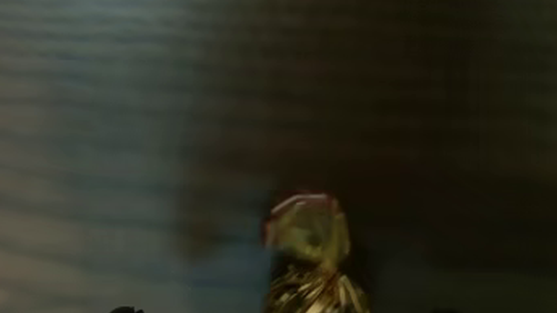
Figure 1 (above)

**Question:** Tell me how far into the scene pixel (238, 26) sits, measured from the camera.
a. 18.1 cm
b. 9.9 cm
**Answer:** b

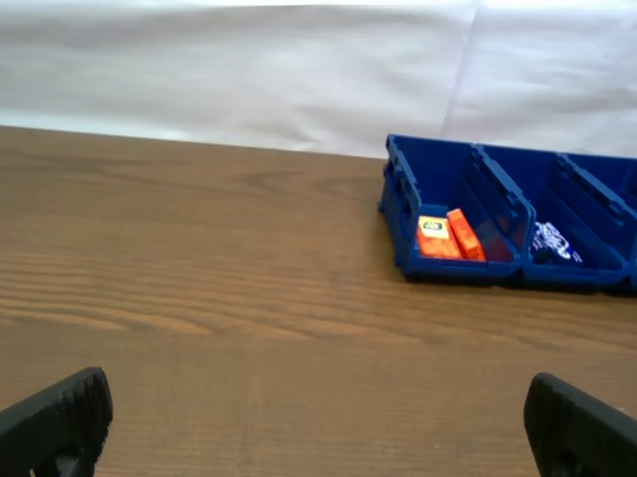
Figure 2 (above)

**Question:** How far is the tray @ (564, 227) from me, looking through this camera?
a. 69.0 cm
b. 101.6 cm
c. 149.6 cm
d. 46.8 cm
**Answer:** d

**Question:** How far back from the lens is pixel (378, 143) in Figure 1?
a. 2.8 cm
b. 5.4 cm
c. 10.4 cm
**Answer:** c

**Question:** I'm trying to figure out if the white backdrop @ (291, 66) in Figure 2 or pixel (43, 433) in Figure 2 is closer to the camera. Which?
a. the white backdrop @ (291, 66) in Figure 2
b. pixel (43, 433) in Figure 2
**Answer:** b

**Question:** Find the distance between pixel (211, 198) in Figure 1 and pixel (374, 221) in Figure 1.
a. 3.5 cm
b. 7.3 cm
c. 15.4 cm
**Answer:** a

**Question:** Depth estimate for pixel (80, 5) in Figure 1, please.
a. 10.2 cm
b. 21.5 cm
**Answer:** a

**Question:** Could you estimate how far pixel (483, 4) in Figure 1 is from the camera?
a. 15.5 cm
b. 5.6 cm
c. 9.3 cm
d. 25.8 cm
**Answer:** c

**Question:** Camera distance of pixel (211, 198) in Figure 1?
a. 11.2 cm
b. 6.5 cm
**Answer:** a

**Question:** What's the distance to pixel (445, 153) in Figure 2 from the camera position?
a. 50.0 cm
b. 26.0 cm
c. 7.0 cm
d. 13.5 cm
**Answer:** a

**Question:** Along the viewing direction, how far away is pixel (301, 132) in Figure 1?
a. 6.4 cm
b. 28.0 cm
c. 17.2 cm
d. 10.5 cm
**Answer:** d

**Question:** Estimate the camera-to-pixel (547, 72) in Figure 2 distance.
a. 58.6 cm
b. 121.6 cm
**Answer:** a

